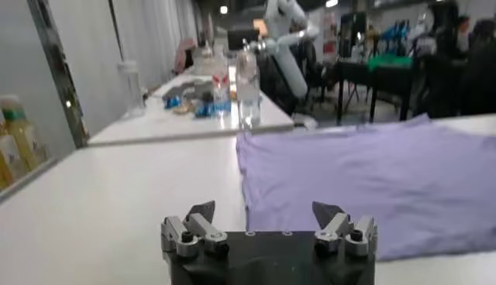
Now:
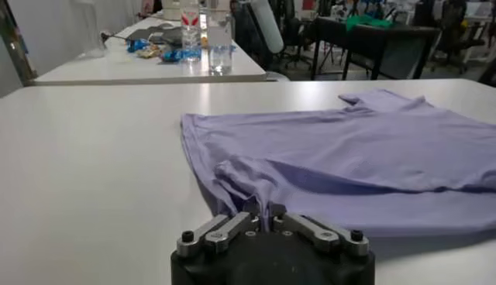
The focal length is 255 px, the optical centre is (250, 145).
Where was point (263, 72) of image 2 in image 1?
[291, 121]
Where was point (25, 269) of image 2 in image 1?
out of view
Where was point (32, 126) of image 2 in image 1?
[84, 187]
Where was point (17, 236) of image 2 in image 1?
out of view
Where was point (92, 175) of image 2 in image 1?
[137, 236]
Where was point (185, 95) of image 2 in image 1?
[219, 149]
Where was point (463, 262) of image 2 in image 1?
out of view
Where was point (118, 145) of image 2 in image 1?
[160, 204]
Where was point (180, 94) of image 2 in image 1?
[215, 148]
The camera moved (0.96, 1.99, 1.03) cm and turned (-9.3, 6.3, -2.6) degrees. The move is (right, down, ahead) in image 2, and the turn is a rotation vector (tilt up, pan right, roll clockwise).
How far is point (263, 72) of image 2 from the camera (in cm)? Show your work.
In image 1: (291, 121)
Lens distortion: small
With the camera's turn undone = (291, 121) rotated by (9.3, -6.3, 2.6) degrees = (265, 80)
Parallax in y = 80 - 72 = 8 px, too small to triangulate
Depth by eye ≈ 70.9 cm
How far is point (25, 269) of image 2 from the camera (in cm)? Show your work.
In image 1: out of view, so can't triangulate
Depth by eye ≈ 20.8 cm
